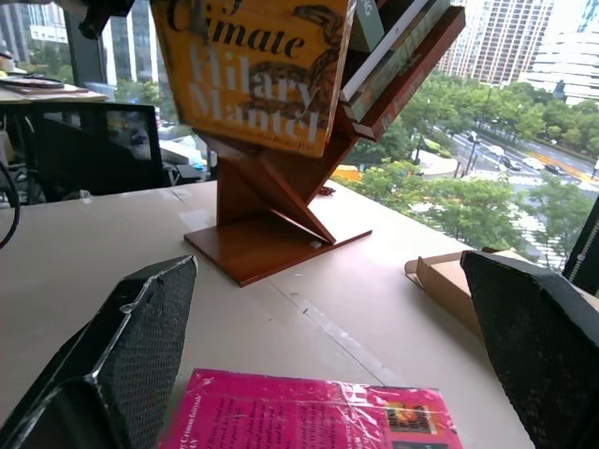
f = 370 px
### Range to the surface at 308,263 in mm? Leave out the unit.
532

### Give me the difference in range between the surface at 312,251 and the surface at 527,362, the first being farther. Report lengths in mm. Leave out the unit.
479

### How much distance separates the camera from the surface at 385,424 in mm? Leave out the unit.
268

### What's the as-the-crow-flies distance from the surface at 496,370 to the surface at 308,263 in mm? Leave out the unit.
446

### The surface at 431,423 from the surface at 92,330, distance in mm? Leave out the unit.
281

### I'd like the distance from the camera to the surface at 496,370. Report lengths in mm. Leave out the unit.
87

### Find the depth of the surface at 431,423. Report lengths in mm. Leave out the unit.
272

